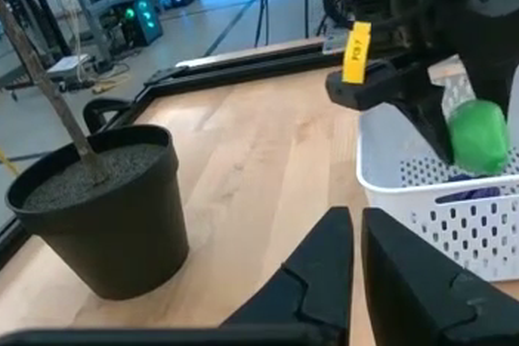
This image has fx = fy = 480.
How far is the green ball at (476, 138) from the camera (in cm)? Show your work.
Real size: about 4.0 cm
Edges: (451, 143), (508, 132)
Apparent size = sqrt((508 - 451)^2 + (143 - 132)^2) = 58 px
Depth = focal length * real size / apparent size = 480 * 4.0 / 58 = 33.1 cm
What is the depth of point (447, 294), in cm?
6.6
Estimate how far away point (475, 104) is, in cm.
35.0
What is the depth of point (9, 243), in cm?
45.5
